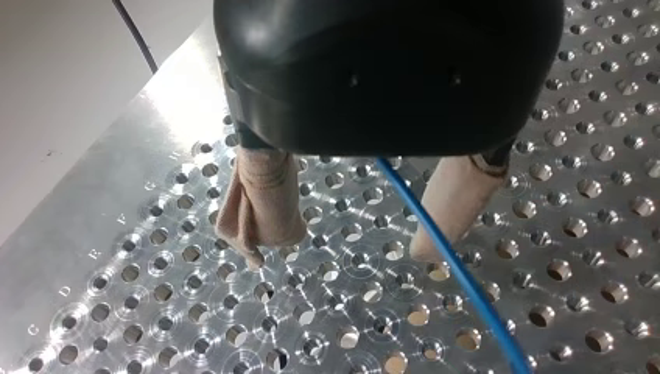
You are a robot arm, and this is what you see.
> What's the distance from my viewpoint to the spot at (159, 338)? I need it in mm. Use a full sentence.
The spot at (159, 338) lies at roughly 195 millimeters from the camera.
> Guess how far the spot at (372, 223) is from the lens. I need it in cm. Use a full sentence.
From where the picture was taken, the spot at (372, 223) is about 20.7 centimeters away.
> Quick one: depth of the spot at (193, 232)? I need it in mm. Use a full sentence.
The camera sees the spot at (193, 232) at a depth of 219 millimeters.
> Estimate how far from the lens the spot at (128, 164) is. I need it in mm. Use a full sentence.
The camera sees the spot at (128, 164) at a depth of 246 millimeters.
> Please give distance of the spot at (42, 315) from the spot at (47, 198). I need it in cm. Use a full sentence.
As the crow flies, the spot at (42, 315) to the spot at (47, 198) is 6.5 centimeters.
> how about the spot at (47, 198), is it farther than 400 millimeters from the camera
no
